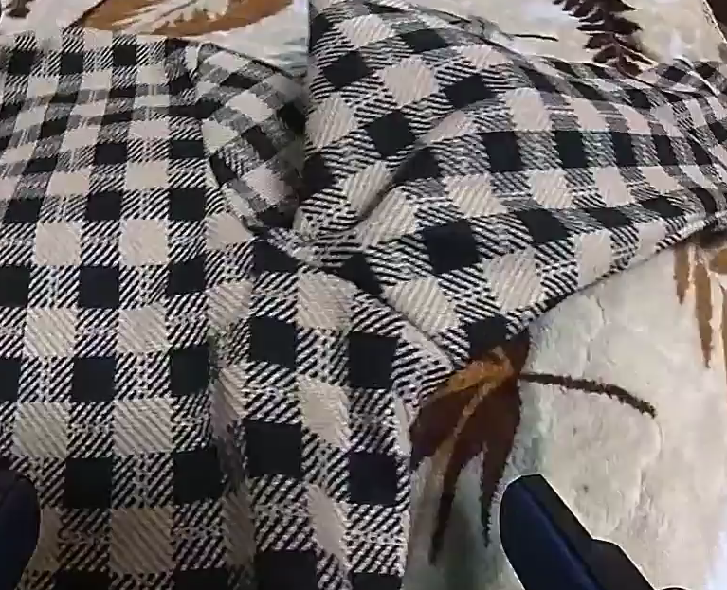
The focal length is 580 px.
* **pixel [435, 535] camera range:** 0.11 metres
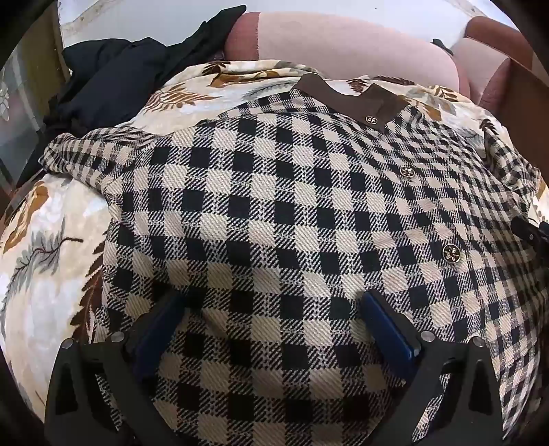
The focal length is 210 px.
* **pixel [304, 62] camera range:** 0.41 metres
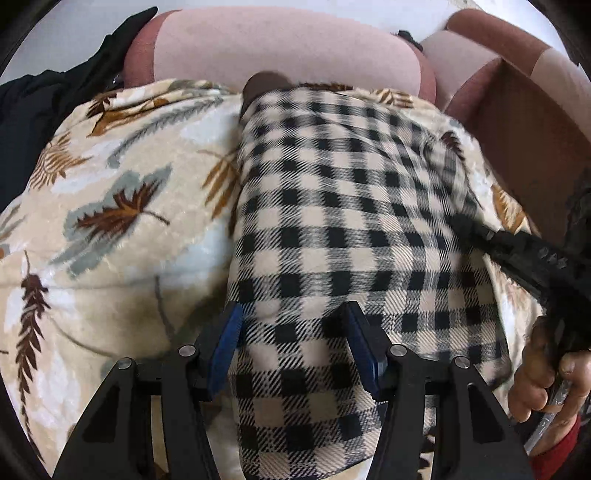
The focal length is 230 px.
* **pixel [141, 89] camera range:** 0.28 metres
